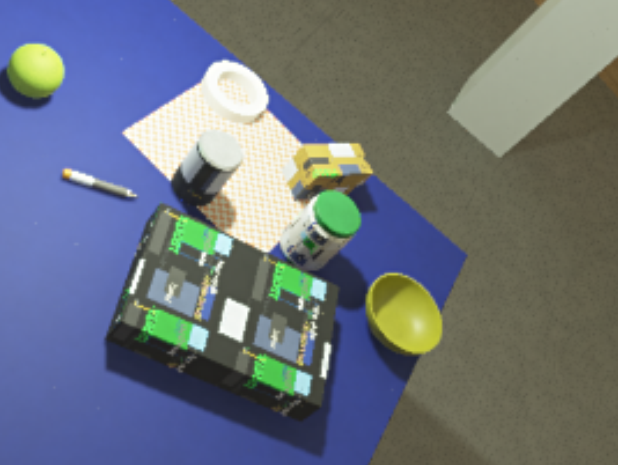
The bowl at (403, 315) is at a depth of 144 centimeters.
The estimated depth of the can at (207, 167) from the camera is 126 centimeters.
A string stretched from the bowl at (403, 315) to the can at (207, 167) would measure 42 centimeters.
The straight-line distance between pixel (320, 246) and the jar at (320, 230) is 3 centimeters.
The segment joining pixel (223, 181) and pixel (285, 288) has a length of 18 centimeters.
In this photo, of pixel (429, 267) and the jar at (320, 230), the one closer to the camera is the jar at (320, 230).
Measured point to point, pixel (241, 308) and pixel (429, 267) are 45 centimeters apart.
